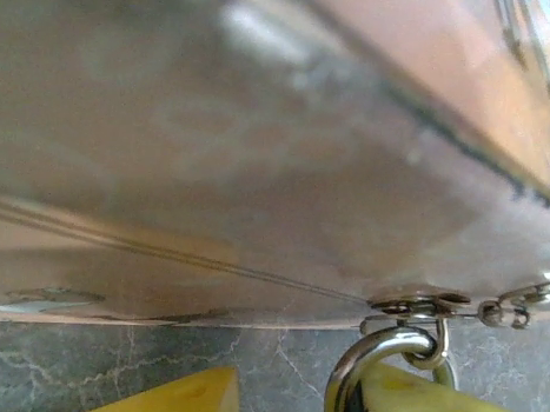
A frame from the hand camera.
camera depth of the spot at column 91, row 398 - 9 cm
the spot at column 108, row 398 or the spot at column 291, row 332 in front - The spot at column 108, row 398
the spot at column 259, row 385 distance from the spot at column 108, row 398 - 4 cm
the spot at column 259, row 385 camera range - 12 cm
